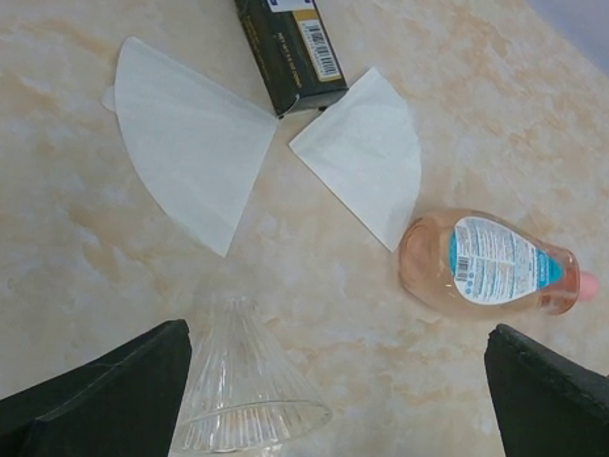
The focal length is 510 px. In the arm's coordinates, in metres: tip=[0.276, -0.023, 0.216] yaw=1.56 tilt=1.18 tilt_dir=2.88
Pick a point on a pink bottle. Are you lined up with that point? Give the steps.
Pink bottle: pixel (488, 264)
Going straight down, the gripper lands at: (172, 370)
Offset right in the image ≈ 0.221 m
Offset up in the image ≈ 0.083 m
Image right, in the arm's axes = (cos(yaw), sin(yaw)) = (cos(1.56), sin(1.56)) = (0.011, 1.000)
Image up, in the arm's axes = (-sin(yaw), cos(yaw)) = (-1.000, 0.011)
Move = offset right · image right + offset up · image up = 0.221 · (0.011, 1.000) + 0.083 · (-1.000, 0.011) = (-0.081, 0.222) m
New position = tip + move = (0.276, -0.023) + (-0.081, 0.222) = (0.195, 0.199) m
Length of the move = √((-0.081)² + 0.222²) = 0.236 m
Lined up (within 0.02 m)? 0.236 ≥ 0.02, so no
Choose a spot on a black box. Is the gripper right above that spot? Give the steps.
Black box: pixel (285, 21)
Going straight down, the gripper lands at: (172, 370)
Offset right in the image ≈ 0.046 m
Offset up in the image ≈ 0.236 m
Image right, in the arm's axes = (cos(yaw), sin(yaw)) = (cos(1.56), sin(1.56)) = (0.011, 1.000)
Image up, in the arm's axes = (-sin(yaw), cos(yaw)) = (-1.000, 0.011)
Move = offset right · image right + offset up · image up = 0.046 · (0.011, 1.000) + 0.236 · (-1.000, 0.011) = (-0.235, 0.049) m
New position = tip + move = (0.276, -0.023) + (-0.235, 0.049) = (0.041, 0.026) m
Length of the move = √((-0.235)² + 0.049²) = 0.240 m
Lined up (within 0.02 m)? 0.240 ≥ 0.02, so no
